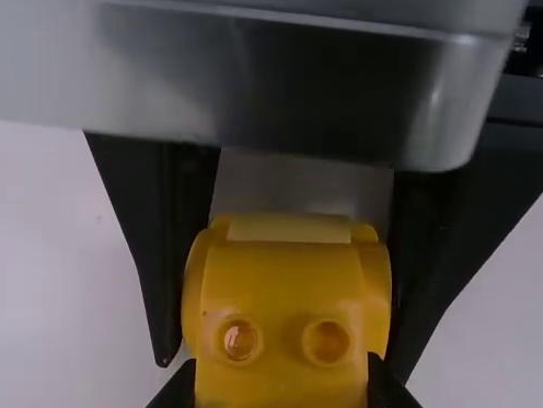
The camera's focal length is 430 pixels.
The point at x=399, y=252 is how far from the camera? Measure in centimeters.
That's 10.8 centimeters.
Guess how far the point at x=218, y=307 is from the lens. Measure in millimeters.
Somewhere near 78 millimeters.
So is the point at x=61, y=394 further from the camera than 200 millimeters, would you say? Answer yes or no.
no
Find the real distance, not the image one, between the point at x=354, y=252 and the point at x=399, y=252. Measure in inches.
1.0 inches
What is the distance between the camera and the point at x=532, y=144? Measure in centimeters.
It's roughly 7.5 centimeters from the lens.
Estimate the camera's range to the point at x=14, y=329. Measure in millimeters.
It's about 135 millimeters away.
